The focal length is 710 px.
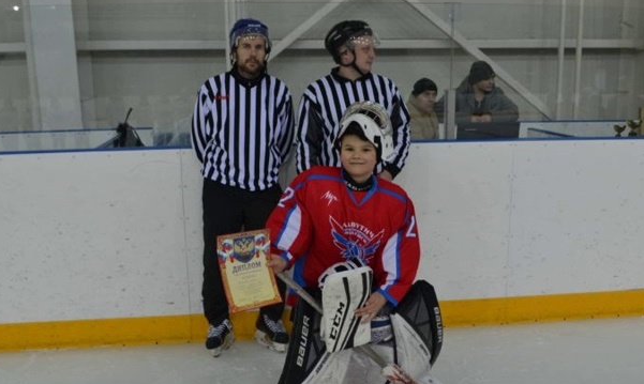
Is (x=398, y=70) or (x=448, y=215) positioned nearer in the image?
(x=448, y=215)

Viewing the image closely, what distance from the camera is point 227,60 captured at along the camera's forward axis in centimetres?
337

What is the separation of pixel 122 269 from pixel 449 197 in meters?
1.27

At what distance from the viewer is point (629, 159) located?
2837 mm

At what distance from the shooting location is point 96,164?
2.58 meters

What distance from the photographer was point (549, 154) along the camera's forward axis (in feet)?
9.15

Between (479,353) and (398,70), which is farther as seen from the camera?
(398,70)

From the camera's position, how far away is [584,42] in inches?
205

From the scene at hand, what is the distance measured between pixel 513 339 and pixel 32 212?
6.08 ft

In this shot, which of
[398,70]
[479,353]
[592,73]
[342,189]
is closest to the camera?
[342,189]

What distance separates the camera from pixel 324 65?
11.7 feet

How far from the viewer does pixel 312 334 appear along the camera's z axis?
1899 millimetres

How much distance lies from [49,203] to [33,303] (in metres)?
0.38

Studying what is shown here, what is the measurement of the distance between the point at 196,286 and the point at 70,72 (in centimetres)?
124

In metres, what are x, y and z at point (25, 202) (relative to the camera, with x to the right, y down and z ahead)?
(-1.07, 0.04, 2.57)

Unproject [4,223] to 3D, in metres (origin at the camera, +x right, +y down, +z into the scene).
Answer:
(-1.14, 0.11, 2.57)

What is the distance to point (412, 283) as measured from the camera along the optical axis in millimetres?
1991

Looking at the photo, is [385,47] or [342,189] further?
[385,47]

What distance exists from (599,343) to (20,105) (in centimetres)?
252

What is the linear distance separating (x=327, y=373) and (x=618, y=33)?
4474mm

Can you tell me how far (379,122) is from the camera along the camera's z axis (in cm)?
195

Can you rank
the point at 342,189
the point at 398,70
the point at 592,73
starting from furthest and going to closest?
the point at 592,73 > the point at 398,70 > the point at 342,189

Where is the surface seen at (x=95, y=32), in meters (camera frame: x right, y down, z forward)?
(-1.16, -0.82, 3.65)
